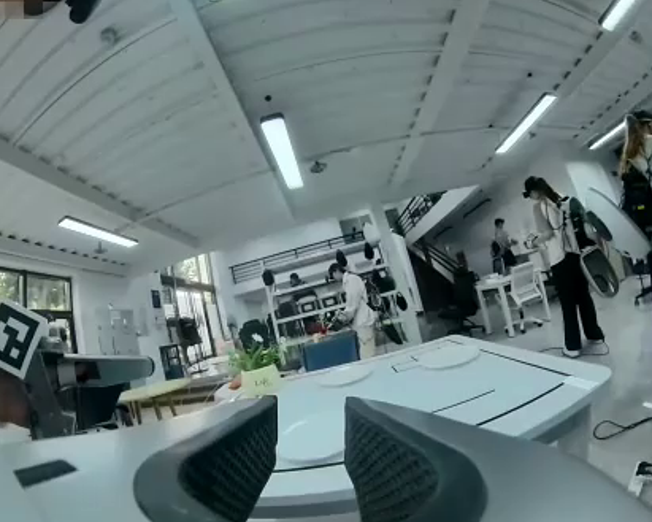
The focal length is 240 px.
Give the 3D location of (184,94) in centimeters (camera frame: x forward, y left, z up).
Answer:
(155.7, 111.2, 137.9)

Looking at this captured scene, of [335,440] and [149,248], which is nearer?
[335,440]

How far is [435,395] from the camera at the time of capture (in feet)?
1.21

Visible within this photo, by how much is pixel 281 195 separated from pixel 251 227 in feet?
3.96

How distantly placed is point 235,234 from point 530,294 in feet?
15.53

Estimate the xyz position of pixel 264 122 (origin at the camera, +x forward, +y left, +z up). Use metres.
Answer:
(1.759, 0.482, 1.119)

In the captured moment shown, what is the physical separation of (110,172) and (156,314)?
339.2cm

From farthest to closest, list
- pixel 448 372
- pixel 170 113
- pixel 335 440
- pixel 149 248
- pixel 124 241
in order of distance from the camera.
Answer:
pixel 149 248, pixel 124 241, pixel 170 113, pixel 448 372, pixel 335 440

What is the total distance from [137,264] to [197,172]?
3008 mm

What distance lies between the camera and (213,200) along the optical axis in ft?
10.53

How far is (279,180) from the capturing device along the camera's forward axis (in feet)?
10.03

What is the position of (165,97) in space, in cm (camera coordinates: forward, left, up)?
(150.3, 125.7, 135.1)

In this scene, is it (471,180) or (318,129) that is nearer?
(318,129)

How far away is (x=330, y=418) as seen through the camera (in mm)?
373

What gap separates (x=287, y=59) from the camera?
5.227 feet

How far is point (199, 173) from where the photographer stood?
2.56m

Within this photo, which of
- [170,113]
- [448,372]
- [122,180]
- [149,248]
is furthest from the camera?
[149,248]

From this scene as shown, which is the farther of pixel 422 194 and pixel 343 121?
pixel 422 194

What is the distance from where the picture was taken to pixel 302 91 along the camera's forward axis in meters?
1.95

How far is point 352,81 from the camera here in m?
1.96

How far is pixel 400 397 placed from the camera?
0.41m

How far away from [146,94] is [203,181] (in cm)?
138.2

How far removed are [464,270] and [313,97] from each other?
130.90 inches
